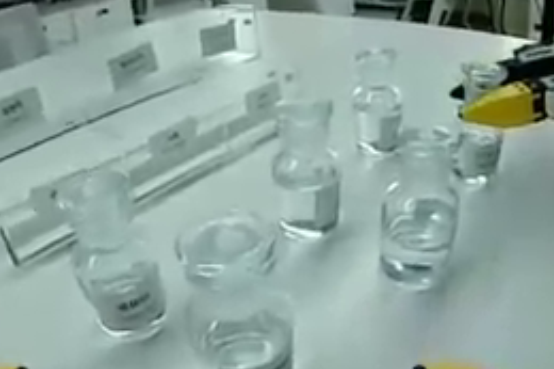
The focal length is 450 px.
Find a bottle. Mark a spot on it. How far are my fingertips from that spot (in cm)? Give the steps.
Where the fingertips would meet: at (211, 327), depth ≈ 12.4 cm
Bottle: at (305, 171), depth ≈ 28.0 cm
Forward = object depth - fingertip depth = 28.0 - 12.4 = 15.6 cm
Right of the fingertips ≈ 5.6 cm
Down from the fingertips ≈ -3.9 cm
Straight-line distance = sqrt(forward^2 + right^2 + down^2) = sqrt(15.6^2 + 5.6^2 + (-3.9)^2) = 17.0 cm
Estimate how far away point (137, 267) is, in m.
0.225
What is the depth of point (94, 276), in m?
0.218
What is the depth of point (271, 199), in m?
0.355
